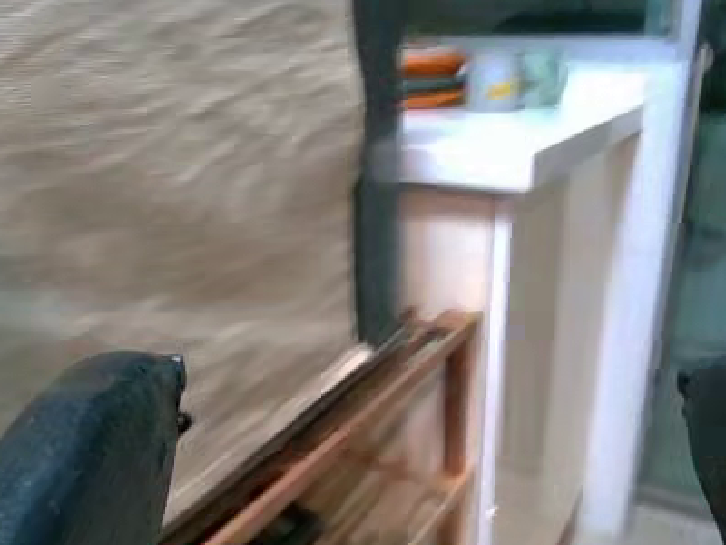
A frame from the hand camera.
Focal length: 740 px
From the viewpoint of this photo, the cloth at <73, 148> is 312 millimeters away.
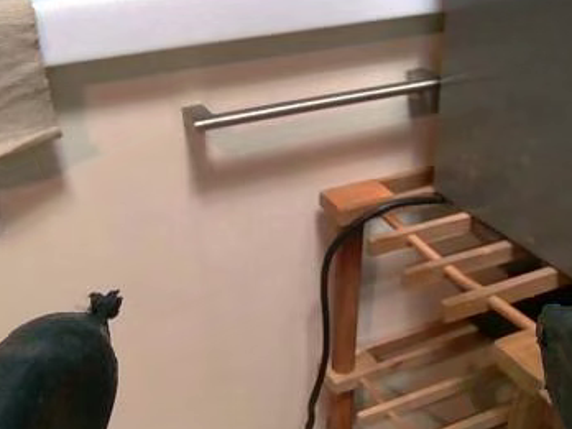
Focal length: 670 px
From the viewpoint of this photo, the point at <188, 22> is 416 millimeters away.
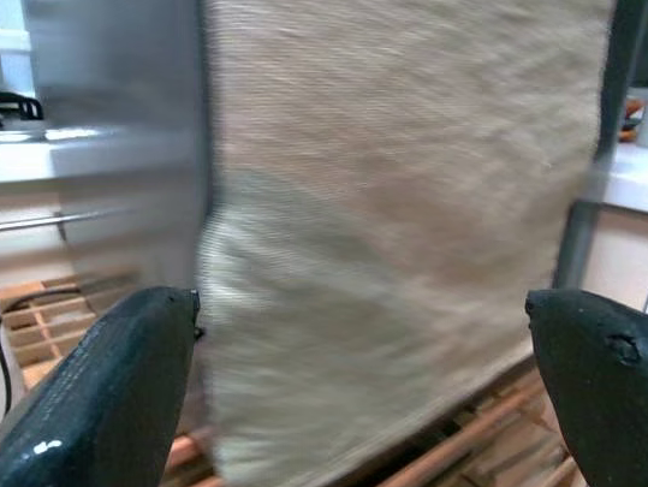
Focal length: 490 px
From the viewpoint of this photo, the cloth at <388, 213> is 262 millimeters away.
